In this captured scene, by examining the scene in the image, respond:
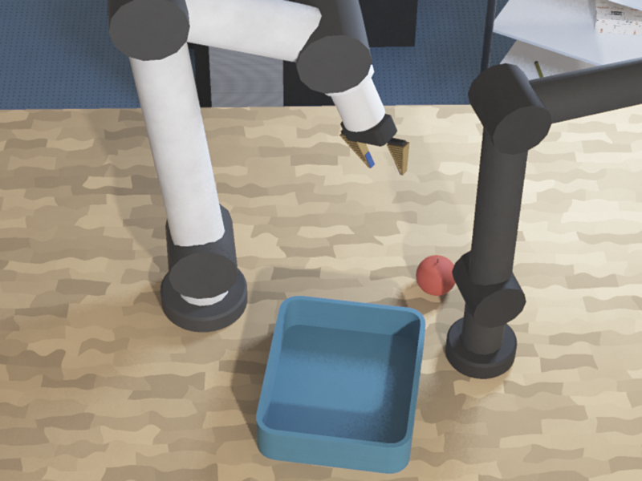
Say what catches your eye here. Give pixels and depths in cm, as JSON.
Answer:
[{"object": "bin", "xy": [342, 385], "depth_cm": 239.6}]

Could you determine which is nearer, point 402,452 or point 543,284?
point 402,452

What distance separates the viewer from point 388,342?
2.456 metres

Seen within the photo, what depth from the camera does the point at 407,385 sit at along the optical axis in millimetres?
2397

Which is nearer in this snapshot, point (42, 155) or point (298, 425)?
point (298, 425)

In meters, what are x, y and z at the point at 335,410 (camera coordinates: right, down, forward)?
(0.022, 0.255, 2.362)

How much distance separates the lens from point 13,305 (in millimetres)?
2505

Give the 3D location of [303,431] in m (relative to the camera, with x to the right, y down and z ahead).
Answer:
(-0.026, 0.283, 2.334)

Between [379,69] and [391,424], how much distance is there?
1879 mm

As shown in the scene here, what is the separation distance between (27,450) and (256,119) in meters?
0.797

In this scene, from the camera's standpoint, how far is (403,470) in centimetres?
229.1

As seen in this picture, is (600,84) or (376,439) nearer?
(600,84)

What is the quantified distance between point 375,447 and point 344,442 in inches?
1.73

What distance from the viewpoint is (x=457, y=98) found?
400.5cm

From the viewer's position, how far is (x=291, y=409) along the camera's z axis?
2363 mm

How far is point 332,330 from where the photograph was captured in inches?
97.31

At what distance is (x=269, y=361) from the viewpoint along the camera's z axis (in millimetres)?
2349

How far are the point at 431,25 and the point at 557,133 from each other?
1465 millimetres
